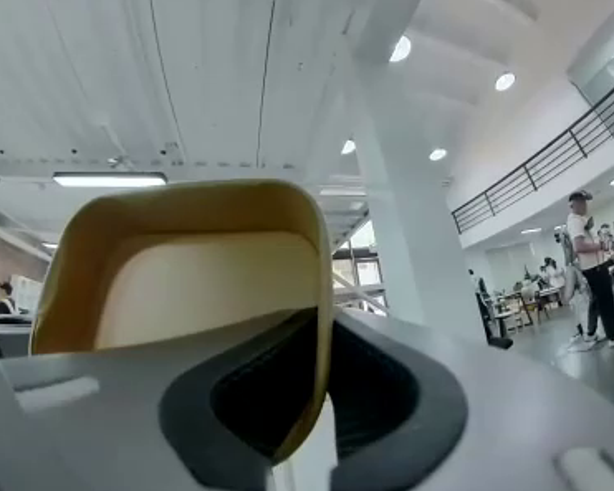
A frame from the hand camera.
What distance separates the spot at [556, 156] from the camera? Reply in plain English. Its depth is about 3.49 meters.
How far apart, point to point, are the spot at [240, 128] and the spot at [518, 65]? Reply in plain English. Close to 6.51 meters.
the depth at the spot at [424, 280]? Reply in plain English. Approximately 0.82 meters.
